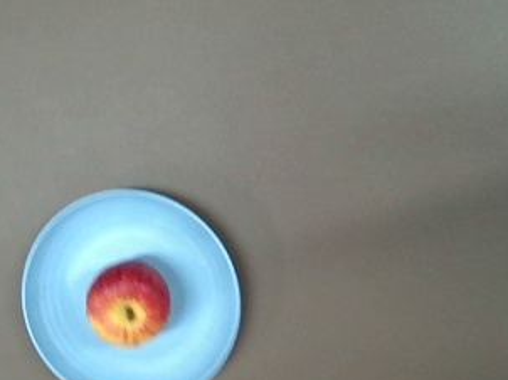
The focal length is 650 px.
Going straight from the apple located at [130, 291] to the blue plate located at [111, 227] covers 78 millimeters.
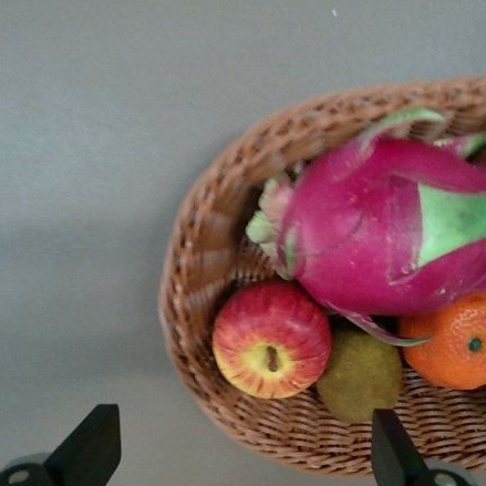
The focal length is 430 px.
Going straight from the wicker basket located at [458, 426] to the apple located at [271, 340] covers 161 millimeters.
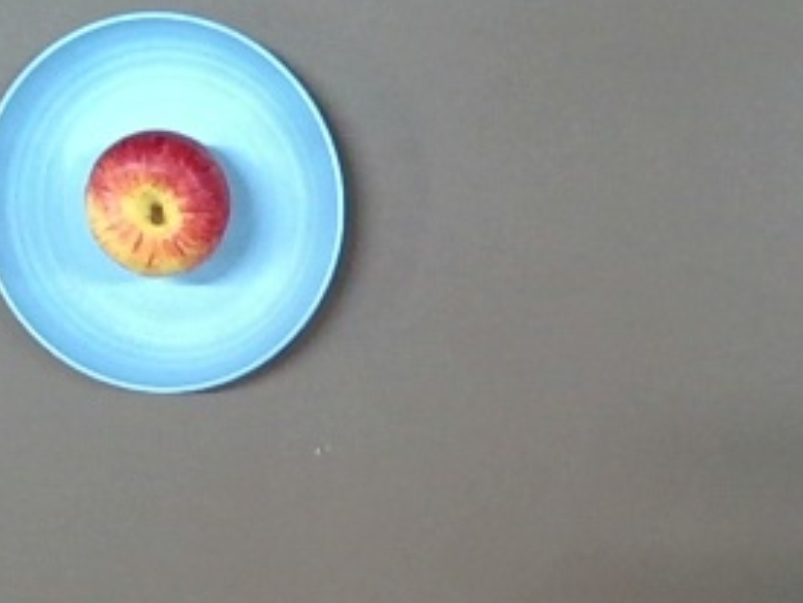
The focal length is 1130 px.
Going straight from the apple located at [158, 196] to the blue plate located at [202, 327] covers 89 millimeters.
